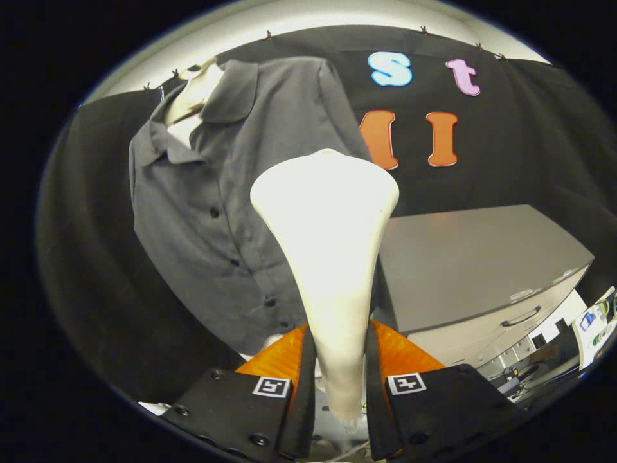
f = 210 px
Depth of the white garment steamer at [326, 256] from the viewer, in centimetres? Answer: Somewhere near 12.4 cm.
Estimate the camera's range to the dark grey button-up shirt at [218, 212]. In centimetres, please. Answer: The depth is 32.3 cm.
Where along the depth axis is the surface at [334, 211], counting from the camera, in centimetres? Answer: Somewhere near 12.9 cm.
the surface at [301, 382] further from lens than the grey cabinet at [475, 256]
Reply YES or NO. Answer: NO
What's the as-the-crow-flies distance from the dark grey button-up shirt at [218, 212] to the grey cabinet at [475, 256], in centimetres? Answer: Around 50.2 cm, point to point.
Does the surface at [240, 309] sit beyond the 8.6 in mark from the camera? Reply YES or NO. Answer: YES
